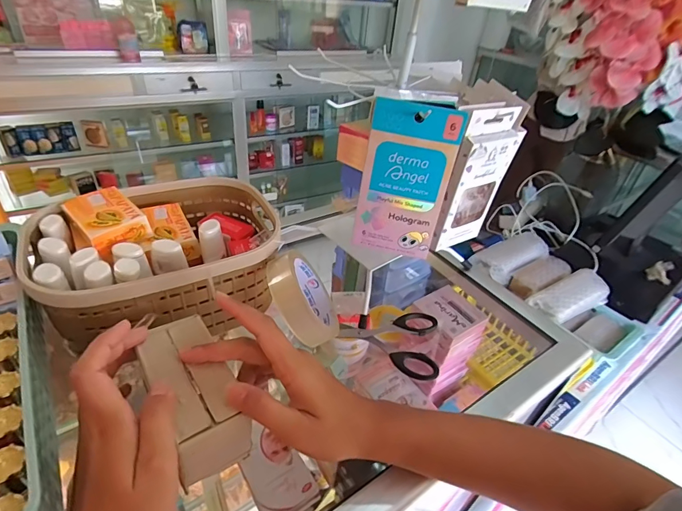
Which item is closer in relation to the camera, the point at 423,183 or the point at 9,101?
the point at 423,183

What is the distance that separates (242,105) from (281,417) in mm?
1596

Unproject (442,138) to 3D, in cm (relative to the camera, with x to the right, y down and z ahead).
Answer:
(8.7, -10.0, 32.8)

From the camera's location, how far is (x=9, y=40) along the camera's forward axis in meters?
1.36

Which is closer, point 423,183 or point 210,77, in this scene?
point 423,183

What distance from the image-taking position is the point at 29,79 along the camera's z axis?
52.61 inches

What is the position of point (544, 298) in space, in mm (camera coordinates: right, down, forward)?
(359, 75, 679)

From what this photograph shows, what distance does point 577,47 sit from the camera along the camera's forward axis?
3.039 feet

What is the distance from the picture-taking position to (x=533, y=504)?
0.29 m

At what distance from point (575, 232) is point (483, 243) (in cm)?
23.5

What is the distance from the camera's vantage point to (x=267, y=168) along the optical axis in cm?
195.3

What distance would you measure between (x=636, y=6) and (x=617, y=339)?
0.68 meters

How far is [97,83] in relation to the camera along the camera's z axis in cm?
140.5

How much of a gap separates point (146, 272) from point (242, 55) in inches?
64.02

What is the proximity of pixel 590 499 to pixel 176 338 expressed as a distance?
13.28 inches

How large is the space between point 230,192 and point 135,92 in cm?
127.8

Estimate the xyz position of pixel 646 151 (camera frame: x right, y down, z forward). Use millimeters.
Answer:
(794, -271, 1000)

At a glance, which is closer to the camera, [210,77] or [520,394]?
[520,394]

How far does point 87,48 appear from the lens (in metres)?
1.36

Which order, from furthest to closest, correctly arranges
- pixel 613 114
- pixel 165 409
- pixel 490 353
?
pixel 613 114 > pixel 490 353 > pixel 165 409

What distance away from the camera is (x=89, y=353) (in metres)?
0.24

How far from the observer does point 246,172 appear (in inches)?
70.15

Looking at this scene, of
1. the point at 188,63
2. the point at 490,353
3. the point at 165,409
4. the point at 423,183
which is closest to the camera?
the point at 165,409
